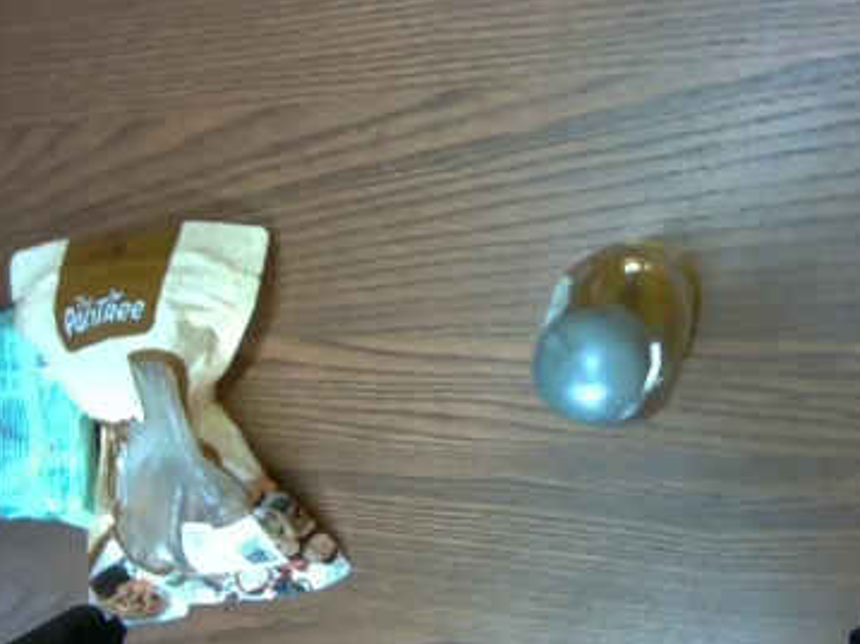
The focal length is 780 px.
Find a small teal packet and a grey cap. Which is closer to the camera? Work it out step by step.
Small teal packet: at (39, 432), depth ≈ 43.8 cm
Grey cap: at (592, 360), depth ≈ 19.6 cm
Comparison: 19.6 < 43.8
Closer to the camera: grey cap
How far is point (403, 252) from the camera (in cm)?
38.8
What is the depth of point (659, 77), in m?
0.341
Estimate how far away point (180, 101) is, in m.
0.408
